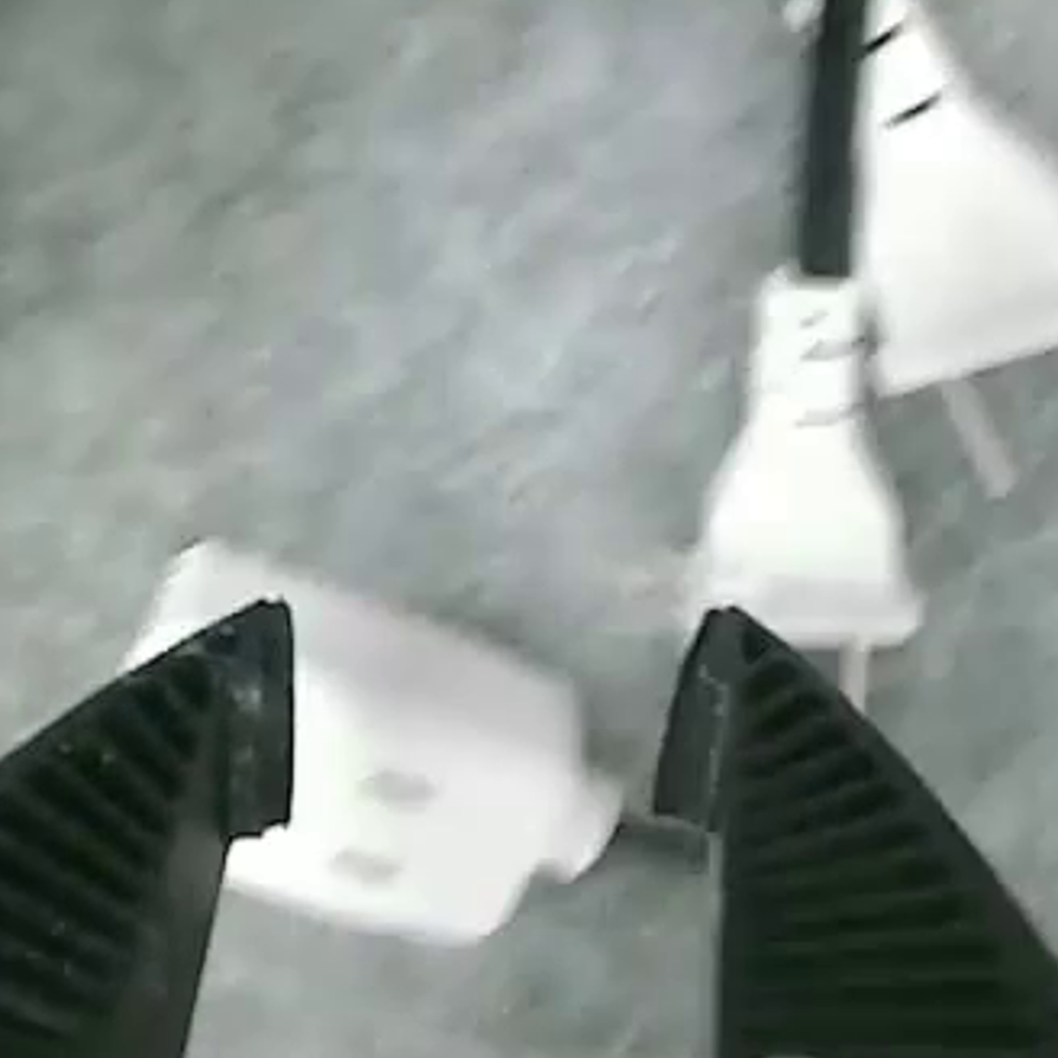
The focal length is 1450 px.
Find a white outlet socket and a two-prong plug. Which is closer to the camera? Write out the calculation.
White outlet socket: pixel (379, 788), depth ≈ 16.9 cm
Two-prong plug: pixel (972, 227), depth ≈ 13.6 cm
Comparison: 13.6 < 16.9
Answer: two-prong plug
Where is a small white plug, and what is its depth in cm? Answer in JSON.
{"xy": [811, 520], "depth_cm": 16.5}
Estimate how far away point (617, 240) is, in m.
0.15
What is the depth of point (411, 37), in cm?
14.2
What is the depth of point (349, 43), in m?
0.14
